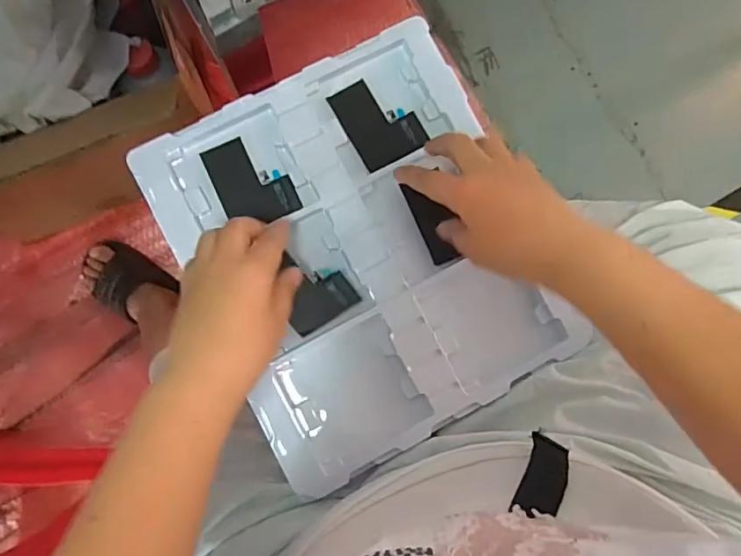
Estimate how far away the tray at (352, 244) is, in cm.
44.1
